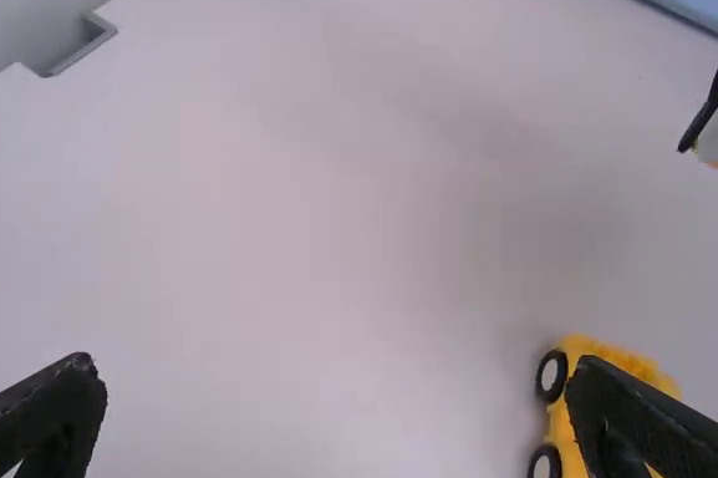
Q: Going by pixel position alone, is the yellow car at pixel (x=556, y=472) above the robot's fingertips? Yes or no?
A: No.
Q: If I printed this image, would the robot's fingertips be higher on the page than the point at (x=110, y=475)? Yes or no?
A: Yes.
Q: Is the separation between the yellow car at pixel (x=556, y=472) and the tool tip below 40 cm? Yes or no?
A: Yes.
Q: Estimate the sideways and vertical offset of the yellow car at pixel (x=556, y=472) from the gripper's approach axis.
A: Right: 10.4 cm and down: 13.5 cm.
